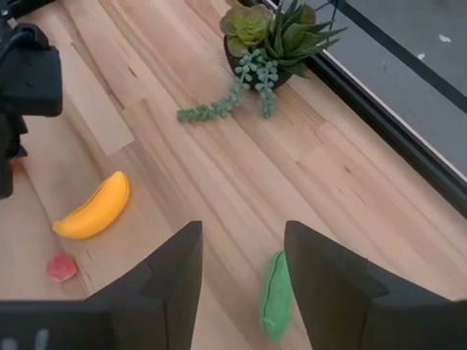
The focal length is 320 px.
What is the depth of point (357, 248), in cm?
34.2
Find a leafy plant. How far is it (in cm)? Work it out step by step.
Position in the image: (300, 38)
Edges: (272, 22), (319, 52)
Apparent span = √((319 - 272)² + (52 - 22)²) = 56 px
Physical span ≈ 6.1 cm
Distance from the camera = focal length · physical span / apparent span = 320 · 6.1 / 56 = 34.9 cm
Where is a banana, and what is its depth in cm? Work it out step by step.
Position in the image: (89, 219)
Edges: (66, 237), (128, 184)
Apparent span = √((128 - 66)² + (237 - 184)²) = 82 px
Physical span ≈ 8.5 cm
Distance from the camera = focal length · physical span / apparent span = 320 · 8.5 / 82 = 33.2 cm
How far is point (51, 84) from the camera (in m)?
0.27
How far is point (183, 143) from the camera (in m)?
0.40
